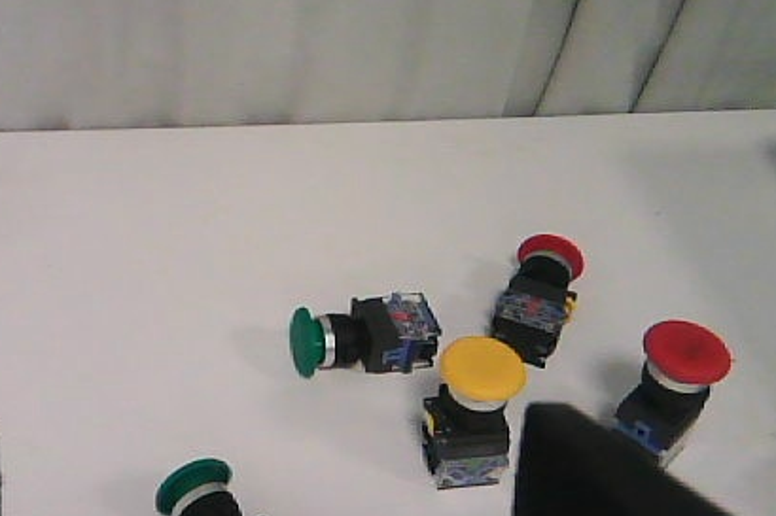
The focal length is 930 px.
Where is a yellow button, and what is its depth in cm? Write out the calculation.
Position in the image: (483, 369)
Opposite edges: (441, 369), (525, 369)
Size in pixels = 525 − 441 = 84 px
Actual size ≈ 3.8 cm
Distance from the camera = focal length × actual size ÷ size in pixels = 930 × 3.8 ÷ 84 = 42.1 cm
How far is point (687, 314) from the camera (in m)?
0.557
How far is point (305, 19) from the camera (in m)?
0.631
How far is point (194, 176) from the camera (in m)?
0.643
